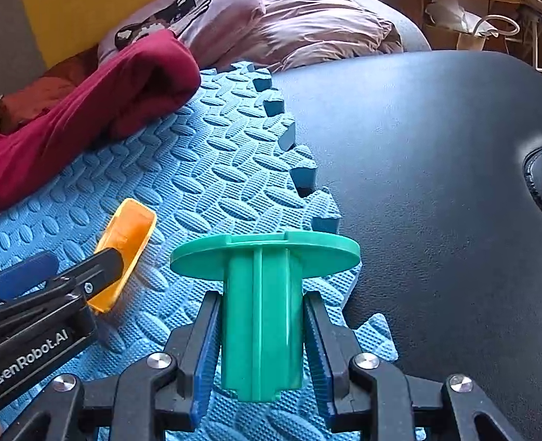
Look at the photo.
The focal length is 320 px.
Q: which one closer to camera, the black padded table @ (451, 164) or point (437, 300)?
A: That's point (437, 300).
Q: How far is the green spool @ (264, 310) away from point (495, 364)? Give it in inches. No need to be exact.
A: roughly 6 inches
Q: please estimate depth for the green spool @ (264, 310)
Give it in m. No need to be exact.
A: Its depth is about 0.09 meters.
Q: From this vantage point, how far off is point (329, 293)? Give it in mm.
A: I'd estimate 170 millimeters.
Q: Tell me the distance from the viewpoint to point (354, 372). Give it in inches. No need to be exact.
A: It's about 3 inches away.
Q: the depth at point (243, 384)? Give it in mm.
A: Its depth is about 86 millimeters.
